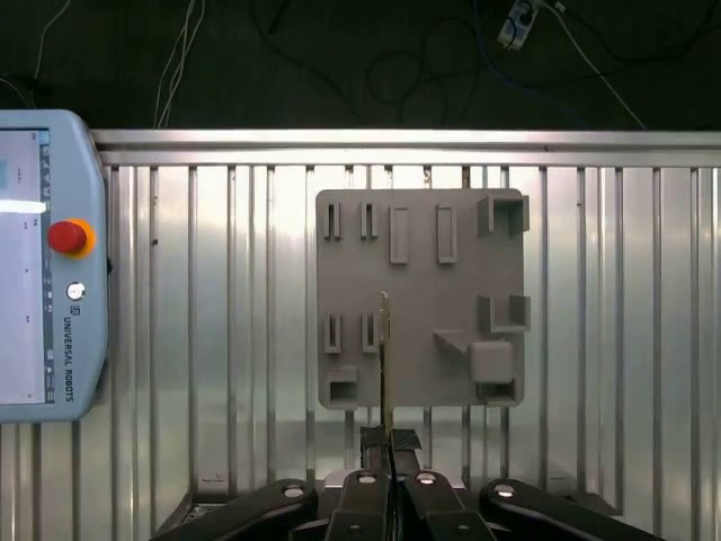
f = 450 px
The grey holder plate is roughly 20 centimeters across.
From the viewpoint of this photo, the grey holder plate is 44 centimeters away.
